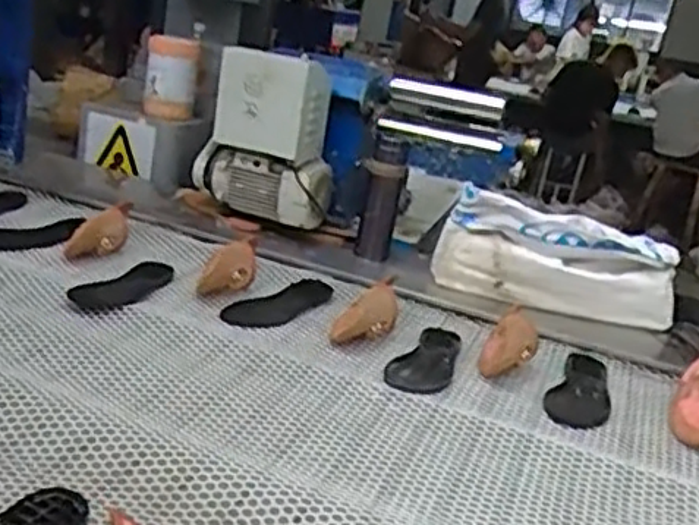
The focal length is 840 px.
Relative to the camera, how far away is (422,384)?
1.234 metres

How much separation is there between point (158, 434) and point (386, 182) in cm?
74.3

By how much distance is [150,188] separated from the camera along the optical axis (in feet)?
6.417

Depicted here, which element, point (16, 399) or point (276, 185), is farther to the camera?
point (276, 185)

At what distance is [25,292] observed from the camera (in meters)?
1.264

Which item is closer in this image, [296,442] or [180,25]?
[296,442]

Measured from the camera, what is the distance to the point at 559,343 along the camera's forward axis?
1443 millimetres

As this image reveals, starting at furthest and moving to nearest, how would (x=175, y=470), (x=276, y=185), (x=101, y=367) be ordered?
(x=276, y=185)
(x=101, y=367)
(x=175, y=470)

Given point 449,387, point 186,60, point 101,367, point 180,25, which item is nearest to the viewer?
point 101,367

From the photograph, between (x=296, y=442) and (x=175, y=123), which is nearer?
(x=296, y=442)

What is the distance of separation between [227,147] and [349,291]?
14.33 inches

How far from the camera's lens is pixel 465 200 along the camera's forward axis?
1.546 metres

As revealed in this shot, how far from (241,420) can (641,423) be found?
580mm

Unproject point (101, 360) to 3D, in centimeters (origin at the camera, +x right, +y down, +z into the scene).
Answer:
(-33.3, 13.1, 111.3)

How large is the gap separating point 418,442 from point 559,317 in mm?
545

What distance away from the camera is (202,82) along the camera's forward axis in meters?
1.921

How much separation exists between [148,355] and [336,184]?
0.625m

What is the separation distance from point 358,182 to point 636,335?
583 millimetres

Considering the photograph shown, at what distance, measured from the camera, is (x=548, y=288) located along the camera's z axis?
4.877 feet

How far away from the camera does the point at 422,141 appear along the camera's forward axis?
1602 millimetres

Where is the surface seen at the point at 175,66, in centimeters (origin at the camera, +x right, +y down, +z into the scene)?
(-38.2, -42.9, 182.1)

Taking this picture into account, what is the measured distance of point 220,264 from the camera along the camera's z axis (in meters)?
1.356

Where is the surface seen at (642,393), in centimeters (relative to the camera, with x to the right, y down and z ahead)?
(44.7, 20.1, 130.6)
